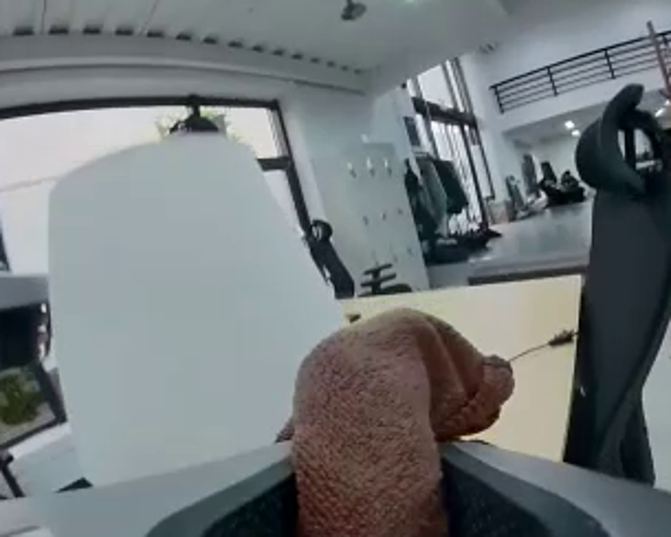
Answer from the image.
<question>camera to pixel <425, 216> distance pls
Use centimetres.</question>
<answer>Approx. 402.5 centimetres</answer>
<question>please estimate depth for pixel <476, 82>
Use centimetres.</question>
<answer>Approx. 473.9 centimetres</answer>
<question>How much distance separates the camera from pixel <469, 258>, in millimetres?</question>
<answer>Approx. 3932 millimetres</answer>
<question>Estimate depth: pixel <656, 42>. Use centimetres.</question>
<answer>Approx. 97.8 centimetres</answer>
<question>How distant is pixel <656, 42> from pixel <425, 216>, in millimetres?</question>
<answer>Approx. 3105 millimetres</answer>
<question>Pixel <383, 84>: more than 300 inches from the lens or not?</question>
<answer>No</answer>
